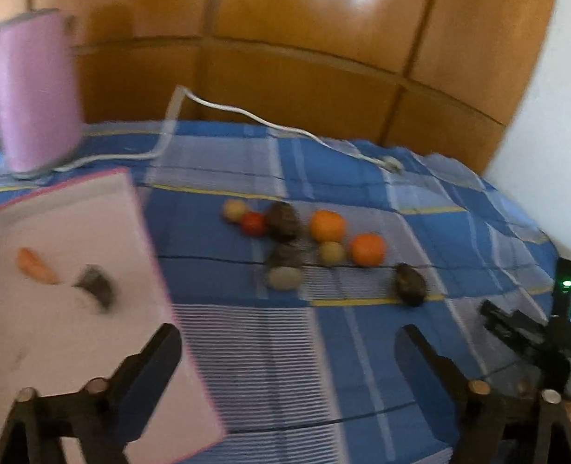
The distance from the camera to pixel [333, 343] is twenty-three centimetres.
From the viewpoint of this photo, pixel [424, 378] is eight centimetres away.
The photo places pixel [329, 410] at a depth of eighteen centimetres.
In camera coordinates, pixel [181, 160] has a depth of thirty-eight centimetres.
